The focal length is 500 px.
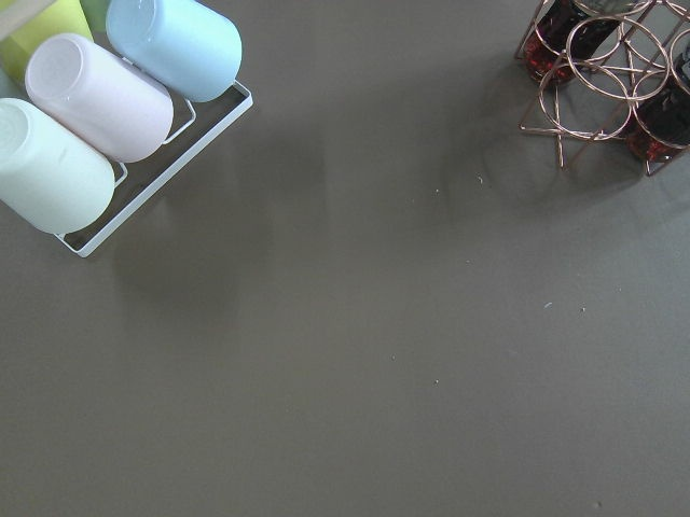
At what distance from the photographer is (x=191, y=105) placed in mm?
506

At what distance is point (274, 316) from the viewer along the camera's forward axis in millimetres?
449

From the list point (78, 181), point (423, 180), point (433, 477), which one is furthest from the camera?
point (423, 180)

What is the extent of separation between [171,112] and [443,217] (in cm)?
25.9

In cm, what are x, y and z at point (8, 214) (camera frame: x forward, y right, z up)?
(47.0, -31.8, 4.4)

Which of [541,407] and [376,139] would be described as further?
[376,139]

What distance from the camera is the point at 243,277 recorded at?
18.10 inches

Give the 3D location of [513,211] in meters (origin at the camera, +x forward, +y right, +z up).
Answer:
(0.489, 0.164, 0.049)

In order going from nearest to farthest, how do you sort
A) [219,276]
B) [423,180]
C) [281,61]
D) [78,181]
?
[78,181], [219,276], [423,180], [281,61]

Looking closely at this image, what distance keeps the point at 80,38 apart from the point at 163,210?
17.3cm

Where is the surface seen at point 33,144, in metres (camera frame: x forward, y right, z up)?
(0.317, -0.198, 0.074)

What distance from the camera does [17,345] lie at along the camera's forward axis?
0.434 metres

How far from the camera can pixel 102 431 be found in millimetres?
415

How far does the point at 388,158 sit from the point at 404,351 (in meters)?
0.192

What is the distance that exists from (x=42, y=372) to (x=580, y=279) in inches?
19.17

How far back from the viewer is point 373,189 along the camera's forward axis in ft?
1.611

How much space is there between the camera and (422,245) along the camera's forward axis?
0.475 meters

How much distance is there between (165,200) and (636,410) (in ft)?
1.531

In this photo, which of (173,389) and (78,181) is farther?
(173,389)

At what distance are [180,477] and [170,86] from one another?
0.316m

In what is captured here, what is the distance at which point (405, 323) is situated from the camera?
1.479 ft

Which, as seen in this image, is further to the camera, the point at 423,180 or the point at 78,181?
the point at 423,180

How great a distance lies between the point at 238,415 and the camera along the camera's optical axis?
16.62 inches
